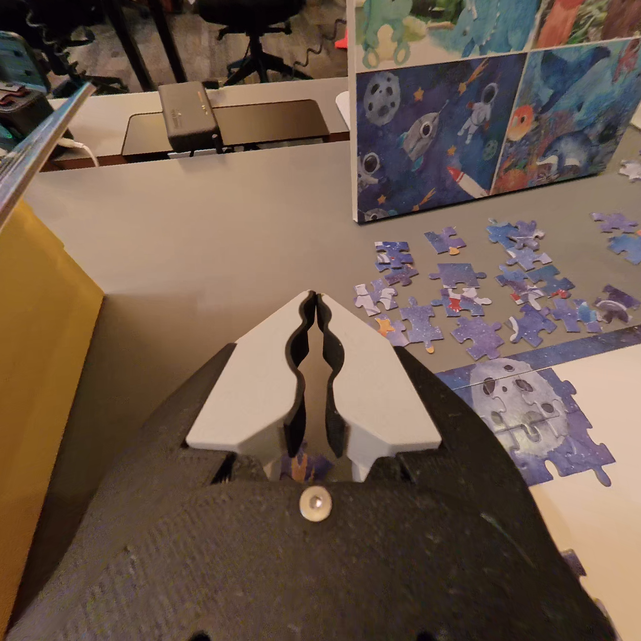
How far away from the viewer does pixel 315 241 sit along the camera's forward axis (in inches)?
10.08

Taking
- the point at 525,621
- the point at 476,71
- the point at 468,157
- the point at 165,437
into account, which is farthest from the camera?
the point at 468,157

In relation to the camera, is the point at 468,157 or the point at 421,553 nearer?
the point at 421,553

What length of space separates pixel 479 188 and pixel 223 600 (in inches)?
13.58

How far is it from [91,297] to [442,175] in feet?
1.05

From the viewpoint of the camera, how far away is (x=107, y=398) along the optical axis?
0.601 ft

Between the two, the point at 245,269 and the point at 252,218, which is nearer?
the point at 245,269

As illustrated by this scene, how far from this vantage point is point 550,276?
237mm

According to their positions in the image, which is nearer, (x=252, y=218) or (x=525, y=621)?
(x=525, y=621)

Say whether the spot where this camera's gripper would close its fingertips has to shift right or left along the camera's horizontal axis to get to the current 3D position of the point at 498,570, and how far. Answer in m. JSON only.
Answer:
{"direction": "right", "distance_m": 0.028}

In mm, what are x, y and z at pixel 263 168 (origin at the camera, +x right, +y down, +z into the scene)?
(-66, -175, 310)

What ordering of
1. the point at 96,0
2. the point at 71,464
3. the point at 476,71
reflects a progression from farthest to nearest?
the point at 96,0 → the point at 476,71 → the point at 71,464

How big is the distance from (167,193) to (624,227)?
1.531 ft

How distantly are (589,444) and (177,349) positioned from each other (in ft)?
0.94

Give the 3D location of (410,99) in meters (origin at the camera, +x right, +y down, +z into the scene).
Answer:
(0.072, -0.175, 0.213)

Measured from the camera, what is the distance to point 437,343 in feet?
0.68

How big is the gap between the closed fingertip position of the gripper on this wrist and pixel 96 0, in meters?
2.30

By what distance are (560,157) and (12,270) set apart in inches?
18.03

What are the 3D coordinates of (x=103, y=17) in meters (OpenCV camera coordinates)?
(-1.149, -1.602, 1.422)

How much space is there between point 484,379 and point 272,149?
0.34m

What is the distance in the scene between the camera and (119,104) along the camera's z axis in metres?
0.38

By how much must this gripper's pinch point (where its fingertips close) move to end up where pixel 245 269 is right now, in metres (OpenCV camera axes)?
(-0.067, -0.031, 0.086)

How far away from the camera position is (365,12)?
177mm

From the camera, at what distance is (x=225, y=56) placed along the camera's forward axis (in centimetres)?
217.3

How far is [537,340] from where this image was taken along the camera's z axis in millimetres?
207

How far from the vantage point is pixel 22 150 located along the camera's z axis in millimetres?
98

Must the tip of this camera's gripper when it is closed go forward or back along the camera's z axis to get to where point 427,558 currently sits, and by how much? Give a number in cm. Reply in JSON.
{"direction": "back", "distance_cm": 10.9}
